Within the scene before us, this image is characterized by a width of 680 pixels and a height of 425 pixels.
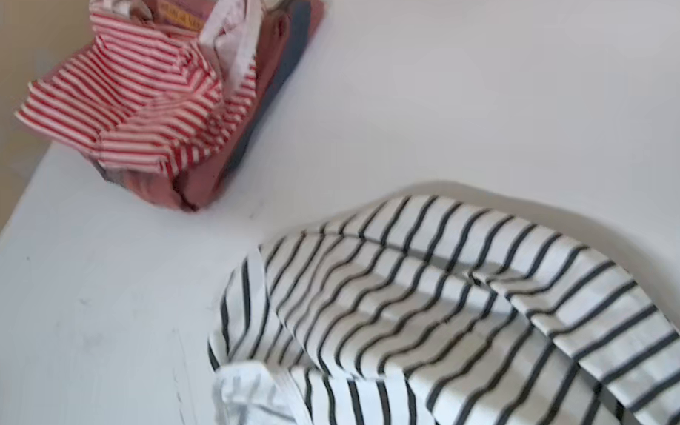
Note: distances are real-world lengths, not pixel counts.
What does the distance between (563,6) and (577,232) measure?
0.200m

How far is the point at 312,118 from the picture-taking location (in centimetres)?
49.9

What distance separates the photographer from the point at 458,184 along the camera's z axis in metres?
0.394

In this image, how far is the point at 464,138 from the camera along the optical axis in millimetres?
407

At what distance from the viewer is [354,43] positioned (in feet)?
1.678

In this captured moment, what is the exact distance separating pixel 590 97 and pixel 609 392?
212 millimetres

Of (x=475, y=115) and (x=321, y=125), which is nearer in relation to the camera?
(x=475, y=115)

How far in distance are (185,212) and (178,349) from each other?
11.9cm

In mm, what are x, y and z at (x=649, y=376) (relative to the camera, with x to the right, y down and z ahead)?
(189, 95, 268)

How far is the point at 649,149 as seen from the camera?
0.324 metres

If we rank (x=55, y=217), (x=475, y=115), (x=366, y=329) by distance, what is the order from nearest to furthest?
1. (x=366, y=329)
2. (x=475, y=115)
3. (x=55, y=217)

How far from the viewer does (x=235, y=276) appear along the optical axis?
1.534ft

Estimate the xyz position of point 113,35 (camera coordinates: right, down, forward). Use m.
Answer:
(-0.239, -0.184, 0.648)

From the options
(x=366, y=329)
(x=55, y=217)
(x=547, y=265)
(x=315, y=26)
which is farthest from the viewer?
(x=55, y=217)

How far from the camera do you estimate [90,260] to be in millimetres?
594

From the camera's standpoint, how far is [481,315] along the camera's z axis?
0.343 metres

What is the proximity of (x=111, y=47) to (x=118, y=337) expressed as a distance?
312 millimetres

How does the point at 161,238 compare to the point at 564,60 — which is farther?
the point at 161,238

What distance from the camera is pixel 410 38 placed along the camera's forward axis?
479 millimetres

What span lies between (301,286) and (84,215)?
31.7 cm

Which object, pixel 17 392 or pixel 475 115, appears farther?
pixel 17 392

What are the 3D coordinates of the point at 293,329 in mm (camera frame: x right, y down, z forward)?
(-31, 85, 409)

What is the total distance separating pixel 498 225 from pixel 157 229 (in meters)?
0.351
